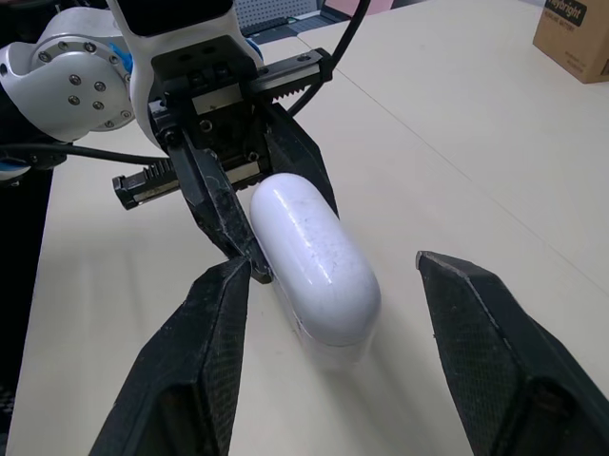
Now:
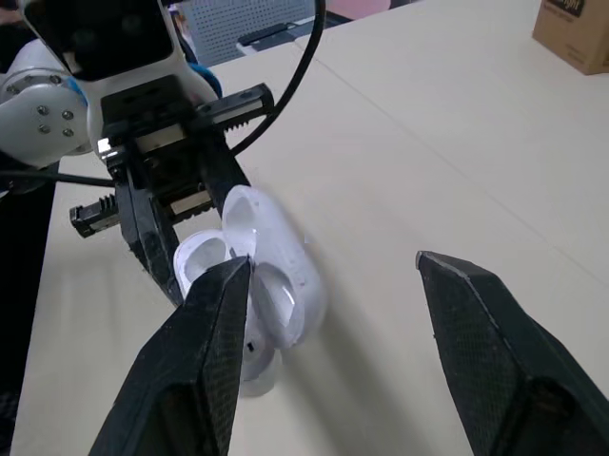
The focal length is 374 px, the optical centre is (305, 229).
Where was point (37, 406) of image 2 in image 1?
[43, 386]
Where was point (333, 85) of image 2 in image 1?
[338, 81]
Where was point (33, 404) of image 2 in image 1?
[39, 384]
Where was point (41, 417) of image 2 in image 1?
[48, 398]
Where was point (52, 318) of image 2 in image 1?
[56, 301]
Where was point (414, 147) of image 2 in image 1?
[419, 145]
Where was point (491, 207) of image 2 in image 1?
[494, 205]
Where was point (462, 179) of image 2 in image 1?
[467, 177]
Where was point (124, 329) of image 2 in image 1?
[131, 313]
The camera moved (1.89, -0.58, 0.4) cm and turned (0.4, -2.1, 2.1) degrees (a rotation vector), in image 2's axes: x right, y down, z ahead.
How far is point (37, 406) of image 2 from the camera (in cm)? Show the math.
Same point in image 1: (43, 386)
Lens distortion: small
Without the rotation = (43, 386) rotated by (-0.4, 2.1, -2.1) degrees = (68, 394)
Disparity in x = 68 - 37 = 31 px
Pixels from centre = 68 - 305 = -237 px
Depth = (focal length * move right - pixels from centre * move ahead) / disparity = (374 * 1.89 - (-237) * 0.4) / 31 = (706.86 - (-94.8)) / 31 = 801.66 / 31 = 25.9 cm
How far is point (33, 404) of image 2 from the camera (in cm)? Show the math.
Same point in image 1: (39, 384)
Lens distortion: small
Without the rotation = (39, 384) rotated by (-0.4, 2.1, -2.1) degrees = (64, 392)
Disparity in x = 64 - 33 = 31 px
Pixels from centre = 64 - 305 = -241 px
Depth = (focal length * move right - pixels from centre * move ahead) / disparity = (374 * 1.89 - (-241) * 0.4) / 31 = (706.86 - (-96.4)) / 31 = 803.26 / 31 = 25.9 cm
